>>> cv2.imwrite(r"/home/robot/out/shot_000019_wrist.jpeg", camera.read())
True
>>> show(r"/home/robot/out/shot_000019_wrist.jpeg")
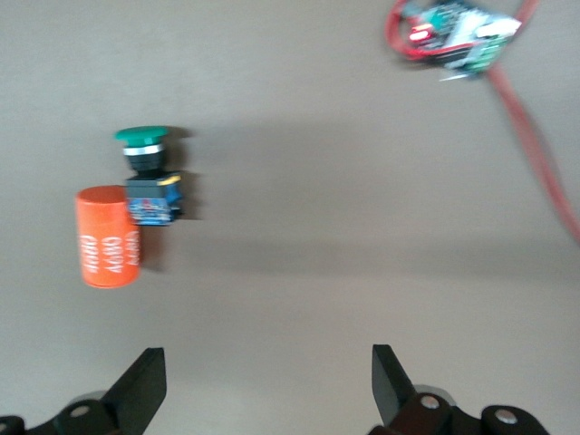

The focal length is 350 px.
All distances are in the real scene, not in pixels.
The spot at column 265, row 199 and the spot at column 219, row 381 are 20.9 centimeters apart.
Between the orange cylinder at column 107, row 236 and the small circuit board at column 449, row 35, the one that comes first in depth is the small circuit board.
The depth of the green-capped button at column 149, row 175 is 28.0 centimeters.
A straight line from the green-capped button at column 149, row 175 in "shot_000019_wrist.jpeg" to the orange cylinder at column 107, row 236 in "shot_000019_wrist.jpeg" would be 6.3 centimeters long.
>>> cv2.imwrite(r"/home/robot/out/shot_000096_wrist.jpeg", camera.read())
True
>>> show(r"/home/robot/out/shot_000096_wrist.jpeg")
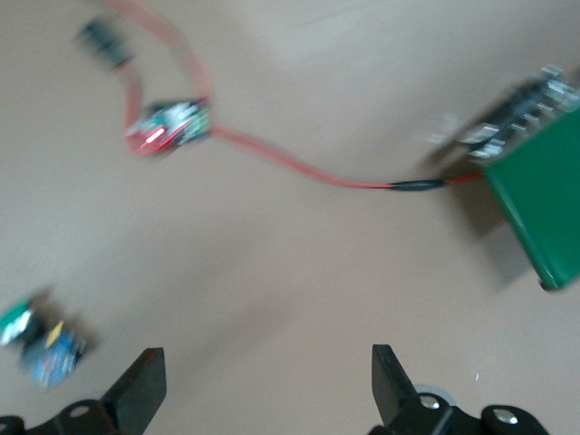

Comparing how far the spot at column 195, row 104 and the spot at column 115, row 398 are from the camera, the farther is the spot at column 195, row 104.
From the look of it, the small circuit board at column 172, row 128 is 31.6 centimeters from the camera.
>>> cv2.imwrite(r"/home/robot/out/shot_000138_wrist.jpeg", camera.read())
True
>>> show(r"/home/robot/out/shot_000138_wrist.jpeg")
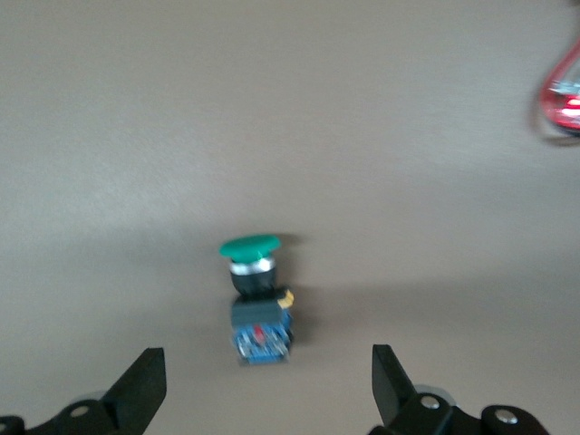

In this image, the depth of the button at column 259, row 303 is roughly 21.9 centimeters.
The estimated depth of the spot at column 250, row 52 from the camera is 23.1 centimeters.
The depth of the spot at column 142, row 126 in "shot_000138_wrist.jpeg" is 24.4 centimeters.
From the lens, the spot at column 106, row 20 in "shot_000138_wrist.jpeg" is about 24.0 centimeters away.
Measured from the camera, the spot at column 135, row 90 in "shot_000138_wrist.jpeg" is 24.2 centimeters away.
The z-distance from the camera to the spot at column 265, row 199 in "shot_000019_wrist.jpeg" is 28.8 centimeters.
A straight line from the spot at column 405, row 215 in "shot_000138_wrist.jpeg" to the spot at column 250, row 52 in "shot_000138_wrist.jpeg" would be 14.8 centimeters long.
